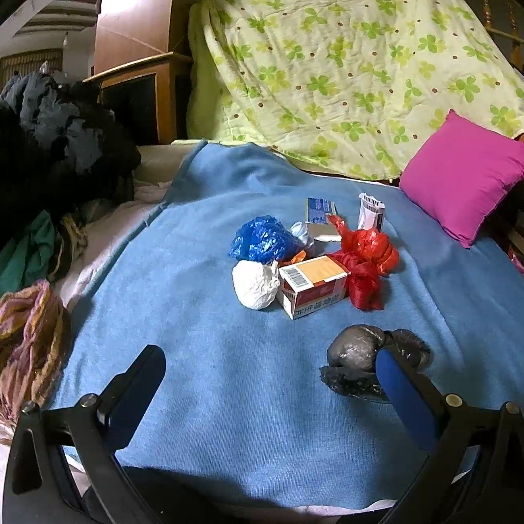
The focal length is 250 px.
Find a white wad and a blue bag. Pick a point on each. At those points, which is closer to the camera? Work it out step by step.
White wad: at (256, 283), depth ≈ 27.2 cm
Blue bag: at (262, 239), depth ≈ 33.9 cm
Compare the depths: 27.2 < 33.9
Answer: white wad
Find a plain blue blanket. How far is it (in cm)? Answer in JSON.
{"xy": [229, 403], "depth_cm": 21.0}
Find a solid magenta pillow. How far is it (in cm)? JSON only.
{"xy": [467, 177], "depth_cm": 42.7}
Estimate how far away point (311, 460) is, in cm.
17.0
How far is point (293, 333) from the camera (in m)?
0.275
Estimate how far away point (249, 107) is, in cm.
74.6
